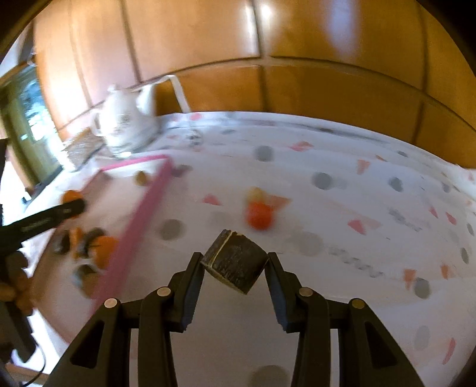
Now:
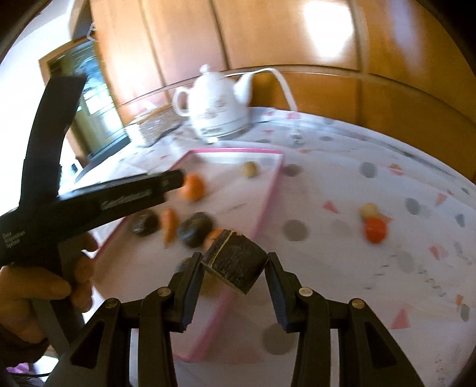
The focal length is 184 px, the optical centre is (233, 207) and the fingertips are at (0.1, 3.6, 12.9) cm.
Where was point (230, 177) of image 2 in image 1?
[126, 189]
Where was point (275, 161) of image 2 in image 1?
[160, 166]
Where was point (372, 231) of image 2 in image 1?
[257, 216]
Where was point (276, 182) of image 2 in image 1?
[161, 186]
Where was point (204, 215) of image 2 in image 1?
[98, 229]
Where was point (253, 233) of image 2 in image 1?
[122, 237]
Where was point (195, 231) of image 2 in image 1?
[85, 243]
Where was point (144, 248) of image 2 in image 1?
[63, 264]
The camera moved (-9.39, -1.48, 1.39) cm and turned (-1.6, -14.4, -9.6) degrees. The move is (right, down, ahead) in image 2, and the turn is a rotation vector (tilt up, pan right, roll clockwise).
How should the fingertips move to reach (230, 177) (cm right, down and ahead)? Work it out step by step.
Same point in image 1: (126, 189)
Lens distortion: too large to triangulate
Depth: about 29.7 cm
Right of the camera = (x - centre x) * depth / focal length = (230 - 233) * 29.7 / 184 = -0.5 cm
Down from the camera = (y - centre y) * depth / focal length = (177 - 207) * 29.7 / 184 = -4.8 cm
From the fingertips = (right, down, depth) - fingertips = (-0.5, -4.8, 29.7) - (0.1, 3.6, 12.9) = (-0.6, -8.4, 16.8) cm
Would the fingertips close on that exact spot? no
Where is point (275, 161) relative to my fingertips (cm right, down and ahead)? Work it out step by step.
Same point in image 1: (160, 166)
Lens distortion: too large to triangulate
Depth: about 28.7 cm
Right of the camera: about 6.8 cm
Down from the camera: about -7.5 cm
From the fingertips = (right, down, depth) - fingertips = (6.8, -7.5, 28.7) - (0.1, 3.6, 12.9) = (6.7, -11.1, 15.8) cm
Would the fingertips close on that exact spot? no
